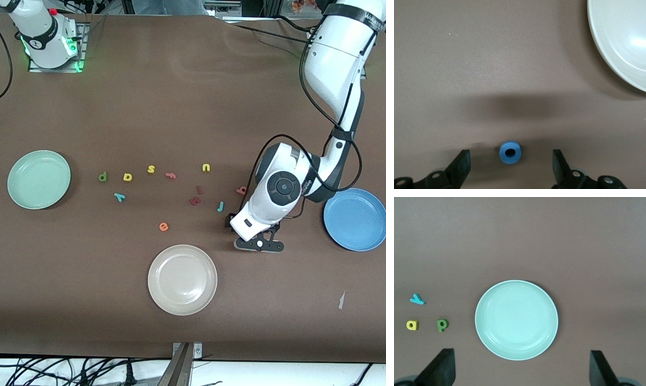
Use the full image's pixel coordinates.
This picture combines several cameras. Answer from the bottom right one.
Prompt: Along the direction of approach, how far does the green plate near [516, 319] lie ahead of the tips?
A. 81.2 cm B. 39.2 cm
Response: B.

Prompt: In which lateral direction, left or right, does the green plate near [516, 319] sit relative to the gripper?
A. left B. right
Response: A.

